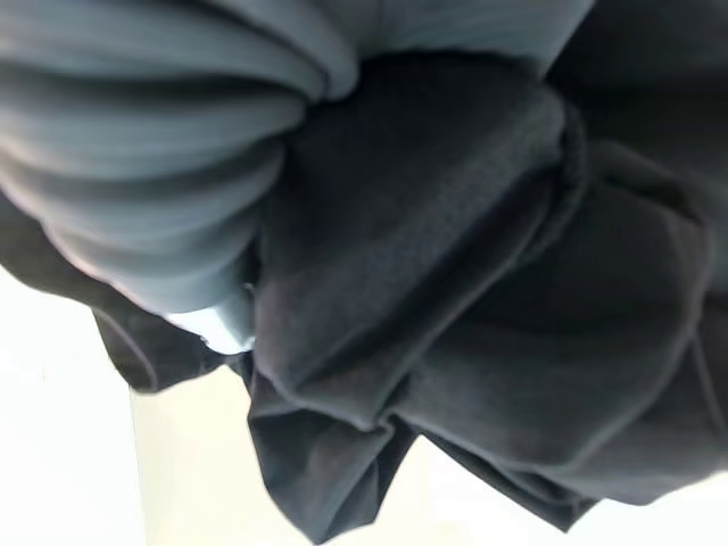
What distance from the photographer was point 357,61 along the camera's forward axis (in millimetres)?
62

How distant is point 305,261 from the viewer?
0.066 m

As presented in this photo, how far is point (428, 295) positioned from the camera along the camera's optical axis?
0.071 metres

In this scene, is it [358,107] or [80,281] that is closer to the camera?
[358,107]

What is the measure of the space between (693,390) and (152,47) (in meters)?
0.115

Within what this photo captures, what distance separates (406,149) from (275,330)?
0.041m

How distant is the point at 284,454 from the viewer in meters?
0.098

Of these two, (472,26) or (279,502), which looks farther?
(279,502)

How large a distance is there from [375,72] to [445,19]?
0.014 m

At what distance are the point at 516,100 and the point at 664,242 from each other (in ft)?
0.141

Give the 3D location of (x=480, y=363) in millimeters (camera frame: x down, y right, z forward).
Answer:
(15, 27, 74)

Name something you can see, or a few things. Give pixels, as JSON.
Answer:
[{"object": "black garment", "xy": [454, 342]}]

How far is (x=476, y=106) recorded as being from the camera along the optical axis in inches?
2.48

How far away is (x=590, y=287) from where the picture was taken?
0.239 ft

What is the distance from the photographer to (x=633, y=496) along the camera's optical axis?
8.9 centimetres

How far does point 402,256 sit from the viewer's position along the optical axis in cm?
6.5

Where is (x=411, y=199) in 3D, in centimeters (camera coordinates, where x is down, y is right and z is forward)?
(-1.6, 1.1, 6.3)
